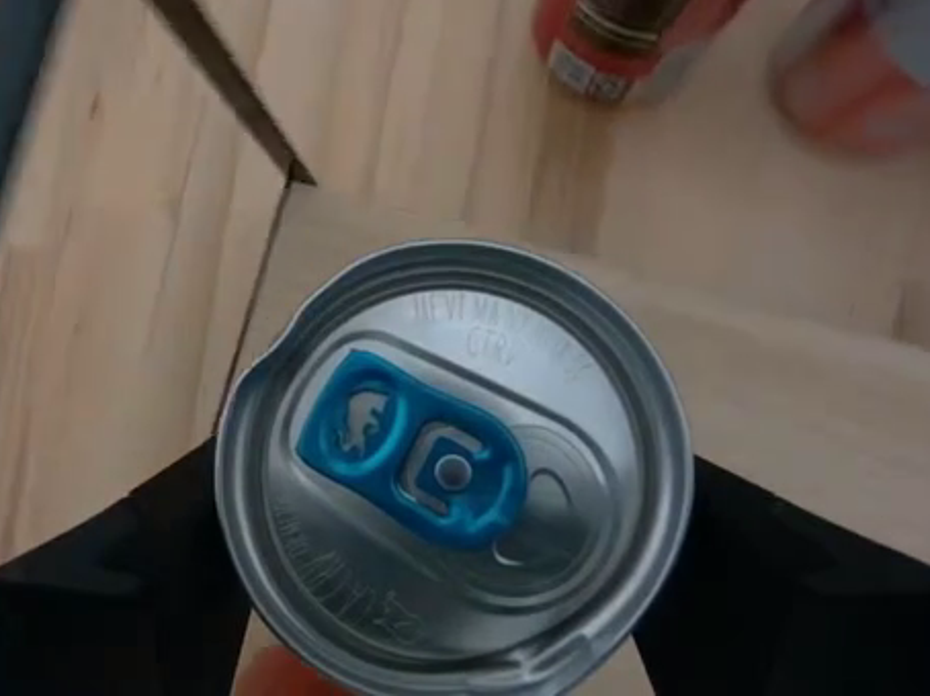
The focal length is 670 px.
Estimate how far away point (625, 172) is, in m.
0.25
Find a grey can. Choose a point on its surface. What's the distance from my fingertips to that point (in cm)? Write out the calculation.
Where the fingertips would meet: pixel (433, 450), depth ≈ 11.0 cm
Grey can: pixel (455, 463), depth ≈ 7.8 cm
Forward = object depth - fingertip depth = 7.8 - 11.0 = -3.2 cm
Right of the fingertips ≈ 0.0 cm
Down from the fingertips ≈ -0.4 cm
Distance = sqrt(forward^2 + right^2 + down^2) = sqrt((-3.2)^2 + 0.0^2 + (-0.4)^2) = 3.2 cm
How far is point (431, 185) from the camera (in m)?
0.26
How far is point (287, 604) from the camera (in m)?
0.07
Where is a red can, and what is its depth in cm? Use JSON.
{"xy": [633, 13], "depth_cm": 19.3}
